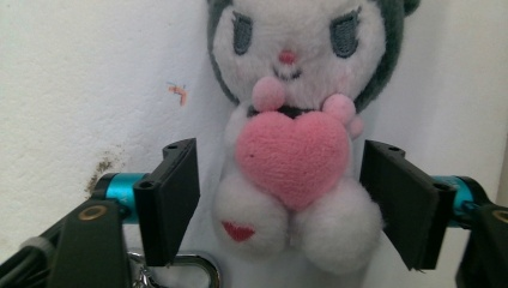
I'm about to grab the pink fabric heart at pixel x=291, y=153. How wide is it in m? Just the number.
0.027
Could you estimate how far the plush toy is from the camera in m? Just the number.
0.071
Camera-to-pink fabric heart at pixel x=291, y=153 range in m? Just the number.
0.063
